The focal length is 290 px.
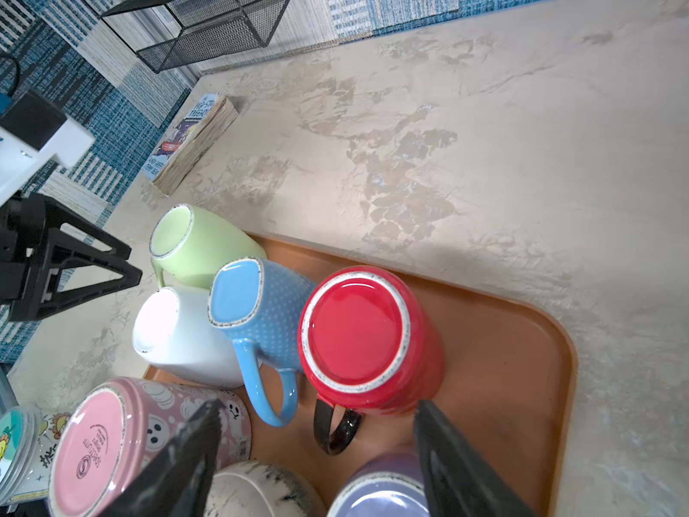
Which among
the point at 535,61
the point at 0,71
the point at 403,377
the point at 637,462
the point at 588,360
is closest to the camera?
the point at 403,377

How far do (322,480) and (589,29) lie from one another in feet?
1.53

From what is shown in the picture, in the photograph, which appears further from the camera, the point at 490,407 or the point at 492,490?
the point at 490,407

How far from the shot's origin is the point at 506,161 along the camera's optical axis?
0.28m

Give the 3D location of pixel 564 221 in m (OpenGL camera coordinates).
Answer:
(0.172, 0.028, -0.246)

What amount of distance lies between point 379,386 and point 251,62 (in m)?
0.66

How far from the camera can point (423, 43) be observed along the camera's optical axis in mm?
400

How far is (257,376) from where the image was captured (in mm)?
204

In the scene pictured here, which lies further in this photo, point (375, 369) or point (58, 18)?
point (58, 18)

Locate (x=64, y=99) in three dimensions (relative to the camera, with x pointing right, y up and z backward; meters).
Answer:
(-0.557, 0.297, -0.521)

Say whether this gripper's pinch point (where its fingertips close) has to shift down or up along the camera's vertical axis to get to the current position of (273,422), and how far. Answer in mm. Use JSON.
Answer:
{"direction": "down", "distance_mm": 66}

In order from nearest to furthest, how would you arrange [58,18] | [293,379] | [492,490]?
[492,490], [293,379], [58,18]

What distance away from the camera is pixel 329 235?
0.33 meters

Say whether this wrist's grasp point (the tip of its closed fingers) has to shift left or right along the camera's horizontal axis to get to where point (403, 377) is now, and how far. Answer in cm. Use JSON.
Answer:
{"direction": "right", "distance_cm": 4.1}

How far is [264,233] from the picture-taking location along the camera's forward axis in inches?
14.57

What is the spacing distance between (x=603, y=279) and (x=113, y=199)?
83.4cm

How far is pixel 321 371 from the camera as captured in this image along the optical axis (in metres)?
0.17

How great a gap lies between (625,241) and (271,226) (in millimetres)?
329

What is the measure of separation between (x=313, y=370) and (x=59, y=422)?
0.33m

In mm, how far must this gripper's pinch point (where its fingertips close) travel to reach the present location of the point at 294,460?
187

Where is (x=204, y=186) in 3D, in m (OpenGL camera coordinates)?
(-0.238, 0.114, -0.470)

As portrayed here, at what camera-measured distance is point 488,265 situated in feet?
0.83

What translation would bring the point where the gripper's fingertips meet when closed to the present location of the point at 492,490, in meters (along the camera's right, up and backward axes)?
(0.041, 0.004, 0.030)

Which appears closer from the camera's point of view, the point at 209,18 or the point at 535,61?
the point at 535,61

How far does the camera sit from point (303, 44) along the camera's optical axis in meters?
0.54

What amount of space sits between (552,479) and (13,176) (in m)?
0.39

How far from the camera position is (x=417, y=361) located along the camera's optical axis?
161mm
